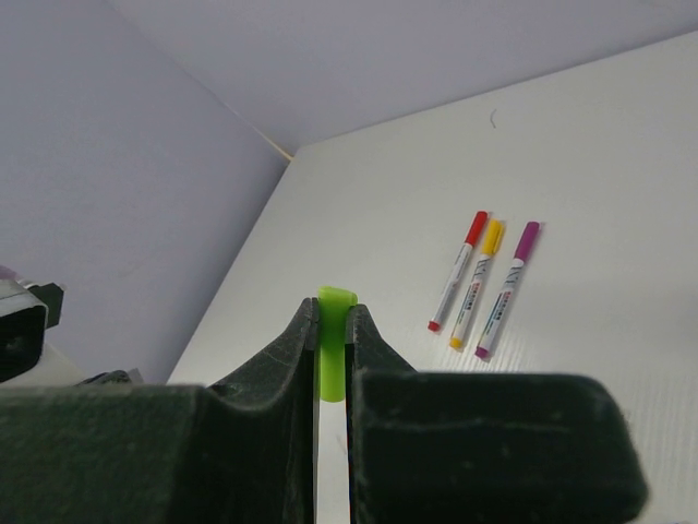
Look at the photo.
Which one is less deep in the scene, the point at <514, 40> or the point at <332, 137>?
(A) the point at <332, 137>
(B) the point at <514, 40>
(B) the point at <514, 40>
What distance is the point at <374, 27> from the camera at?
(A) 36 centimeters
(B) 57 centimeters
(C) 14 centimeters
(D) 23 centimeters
(B) 57 centimeters
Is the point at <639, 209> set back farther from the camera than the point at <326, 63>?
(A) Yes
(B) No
(B) No
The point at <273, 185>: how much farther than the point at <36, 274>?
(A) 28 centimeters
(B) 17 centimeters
(A) 28 centimeters
